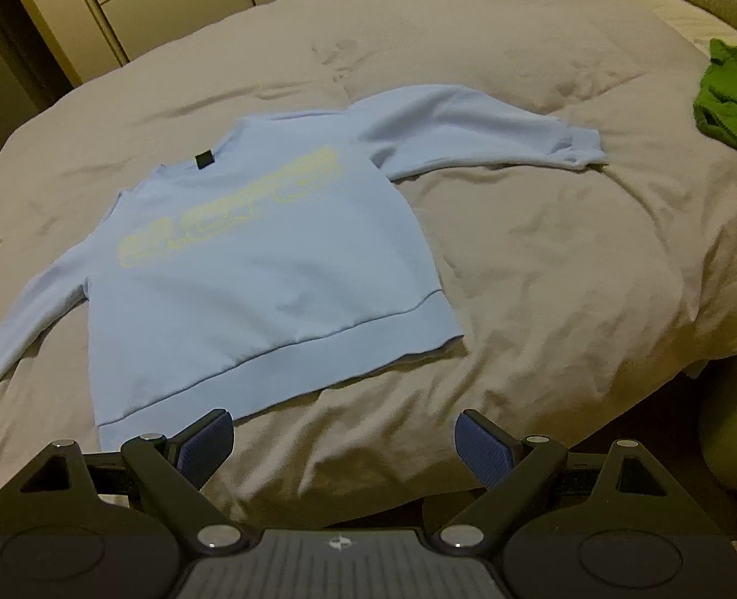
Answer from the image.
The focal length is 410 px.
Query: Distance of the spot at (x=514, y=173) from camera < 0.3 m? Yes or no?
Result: No.
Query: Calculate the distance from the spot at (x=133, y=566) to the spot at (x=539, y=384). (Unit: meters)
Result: Roughly 0.378 m.
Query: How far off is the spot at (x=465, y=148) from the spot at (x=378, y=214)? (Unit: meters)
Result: Roughly 0.159 m.
